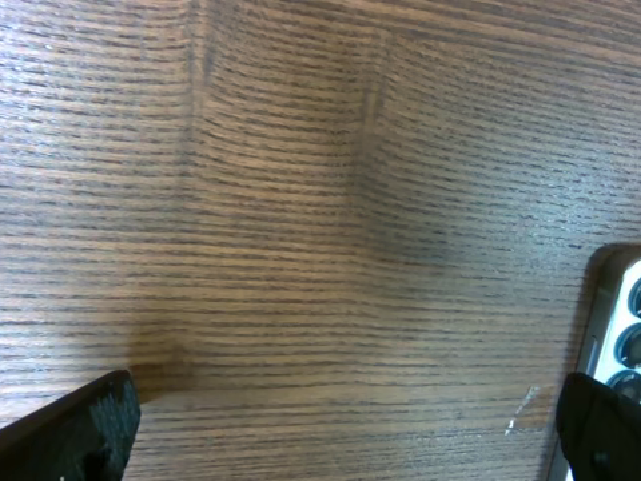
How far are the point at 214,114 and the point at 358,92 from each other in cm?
3.1

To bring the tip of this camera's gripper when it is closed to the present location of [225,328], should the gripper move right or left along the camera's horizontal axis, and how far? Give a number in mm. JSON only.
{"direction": "left", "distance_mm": 29}

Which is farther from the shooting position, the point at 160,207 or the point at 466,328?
the point at 466,328

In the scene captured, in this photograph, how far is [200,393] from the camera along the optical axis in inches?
4.22

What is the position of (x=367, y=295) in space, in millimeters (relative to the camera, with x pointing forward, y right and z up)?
(108, 12, -14)

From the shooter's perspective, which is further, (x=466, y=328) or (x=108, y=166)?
(x=466, y=328)

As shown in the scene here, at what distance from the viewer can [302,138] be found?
94mm

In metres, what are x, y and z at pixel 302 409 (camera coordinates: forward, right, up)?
(0.114, -0.005, -0.044)

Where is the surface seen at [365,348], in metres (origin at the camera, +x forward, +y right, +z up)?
(0.112, 0.012, -0.028)

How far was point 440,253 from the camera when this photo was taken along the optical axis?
0.108 metres

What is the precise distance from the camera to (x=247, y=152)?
0.093 meters

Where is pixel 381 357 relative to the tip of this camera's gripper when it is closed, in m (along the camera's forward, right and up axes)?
(0.019, 0.010, 0.003)

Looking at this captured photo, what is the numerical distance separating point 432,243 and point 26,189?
8.8 centimetres

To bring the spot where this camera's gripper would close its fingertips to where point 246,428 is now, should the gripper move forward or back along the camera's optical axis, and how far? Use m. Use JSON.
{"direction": "forward", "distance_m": 0.017}

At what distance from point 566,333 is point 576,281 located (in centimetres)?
1.7

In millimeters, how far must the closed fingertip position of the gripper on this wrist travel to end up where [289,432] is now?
30

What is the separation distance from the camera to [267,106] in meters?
0.091

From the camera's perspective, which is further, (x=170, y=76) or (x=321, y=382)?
(x=321, y=382)

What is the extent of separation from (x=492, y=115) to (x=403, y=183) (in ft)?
0.089

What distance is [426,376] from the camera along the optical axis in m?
0.118

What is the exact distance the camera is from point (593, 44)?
0.100m

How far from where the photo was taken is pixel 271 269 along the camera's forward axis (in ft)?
0.333

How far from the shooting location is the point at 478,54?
0.315 feet

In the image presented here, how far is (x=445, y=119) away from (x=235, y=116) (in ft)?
0.155

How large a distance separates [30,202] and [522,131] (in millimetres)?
109
